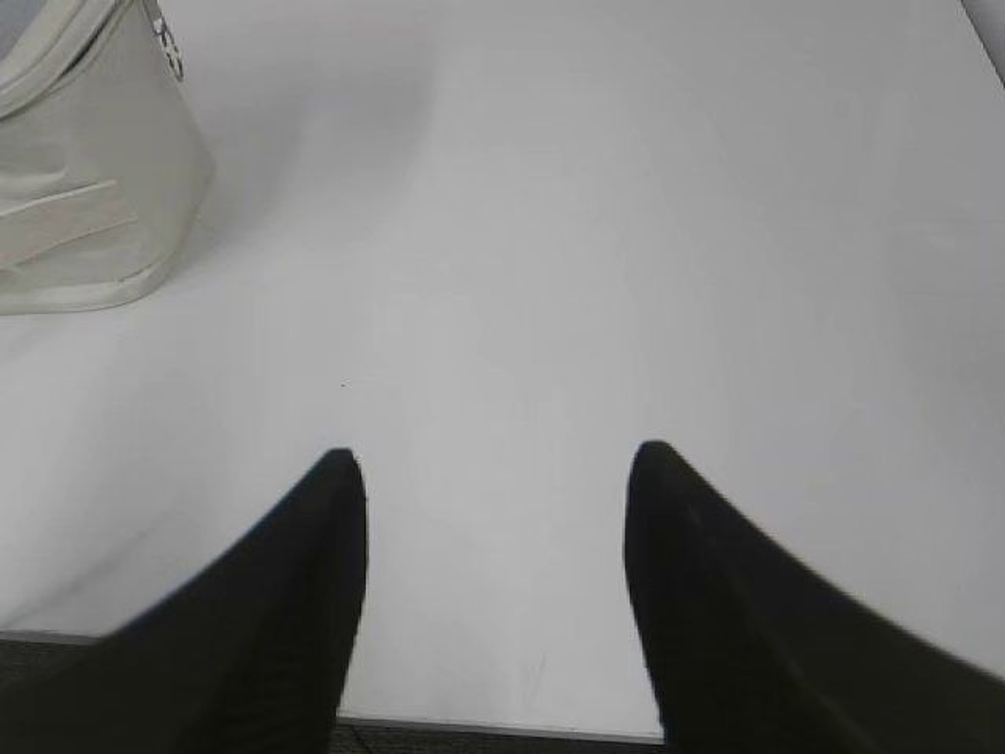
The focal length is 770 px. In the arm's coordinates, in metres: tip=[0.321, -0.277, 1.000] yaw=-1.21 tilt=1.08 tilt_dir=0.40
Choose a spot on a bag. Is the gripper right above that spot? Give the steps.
Bag: pixel (87, 173)
Going straight down, the gripper lands at: (531, 749)
Error right in the image ~ -0.186 m
Error up in the image ~ 0.222 m
Image right, in the arm's axes = (cos(yaw), sin(yaw)) = (cos(-1.21), sin(-1.21)) = (0.353, -0.936)
Image up, in the arm's axes = (-sin(yaw), cos(yaw)) = (0.936, 0.353)
Move = error right * image right + error up * image up = -0.186 * (0.353, -0.936) + 0.222 * (0.936, 0.353) = (0.142, 0.252) m
New position = tip + move = (0.321, -0.277) + (0.142, 0.252) = (0.463, -0.025) m
Length of the move = sqrt(0.142**2 + 0.252**2) = 0.289 m
Lined up (within 0.02 m)? 0.289 >= 0.02, so no
